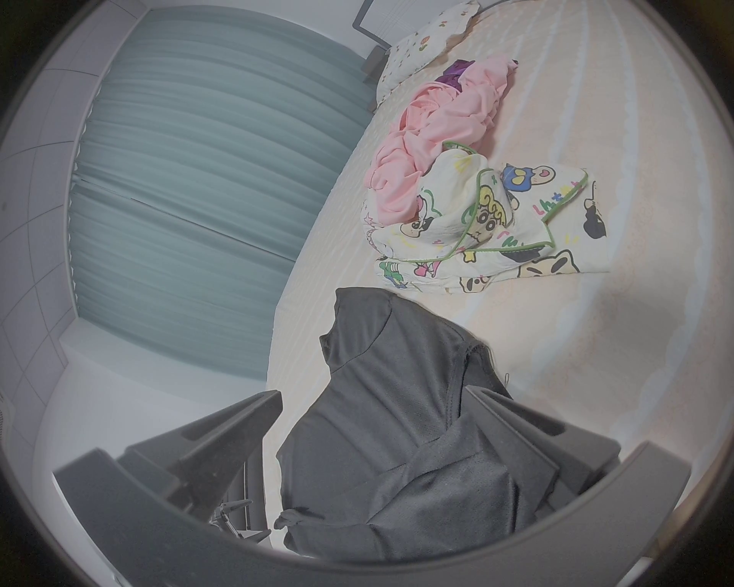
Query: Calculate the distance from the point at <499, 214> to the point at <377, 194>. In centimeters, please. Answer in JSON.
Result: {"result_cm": 16.9}
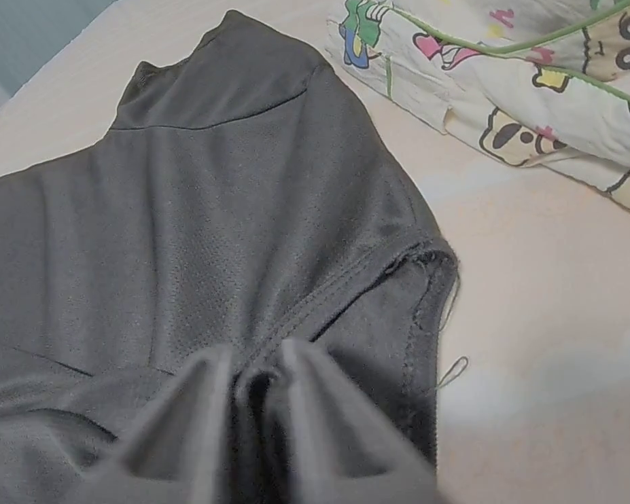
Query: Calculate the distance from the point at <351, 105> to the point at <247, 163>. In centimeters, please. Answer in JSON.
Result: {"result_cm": 5.9}
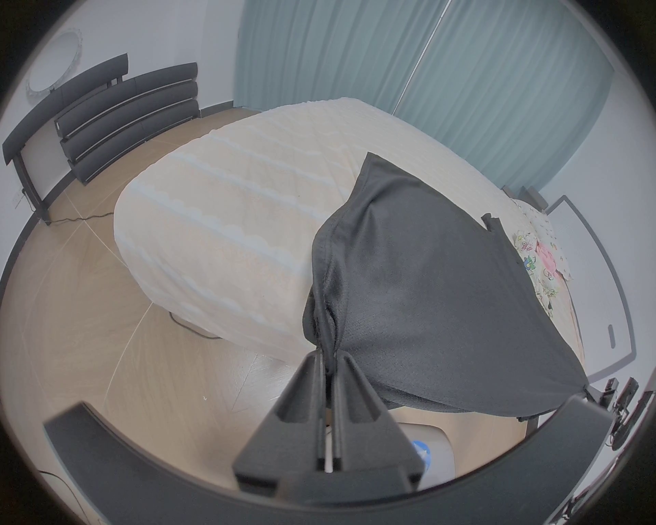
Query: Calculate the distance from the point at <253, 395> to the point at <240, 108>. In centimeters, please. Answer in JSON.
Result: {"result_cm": 259.2}
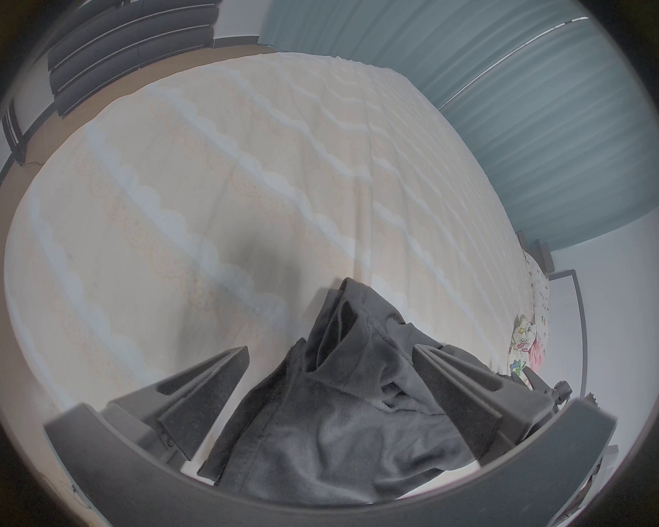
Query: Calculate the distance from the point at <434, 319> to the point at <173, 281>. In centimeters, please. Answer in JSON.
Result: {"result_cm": 24.0}
